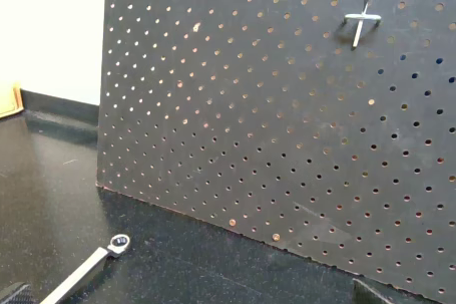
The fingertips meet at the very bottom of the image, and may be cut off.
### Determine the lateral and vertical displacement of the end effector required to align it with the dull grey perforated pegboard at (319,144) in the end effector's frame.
right by 11.6 cm and down by 3.6 cm

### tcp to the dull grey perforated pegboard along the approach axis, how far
23.8 cm

